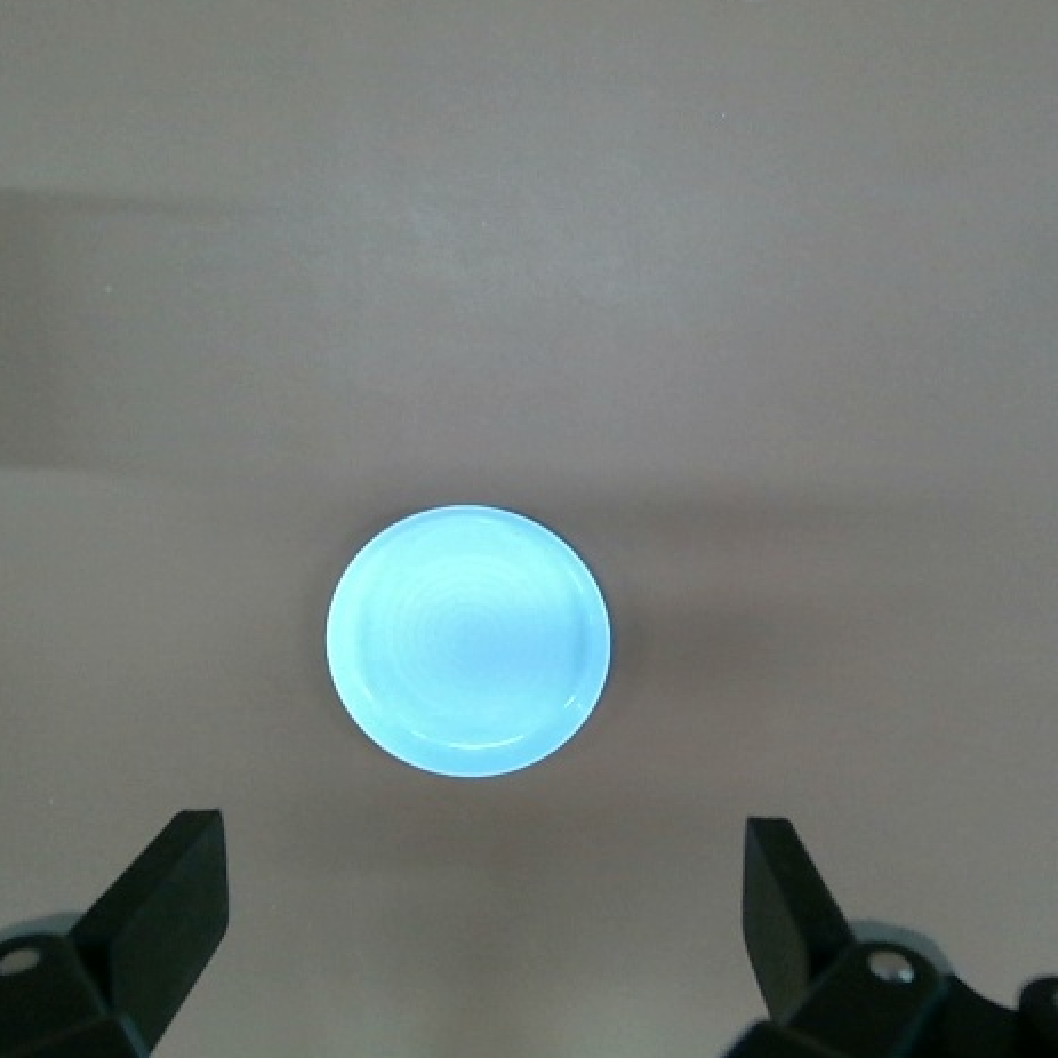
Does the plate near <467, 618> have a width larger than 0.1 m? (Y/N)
Y
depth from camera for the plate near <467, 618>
0.590 m
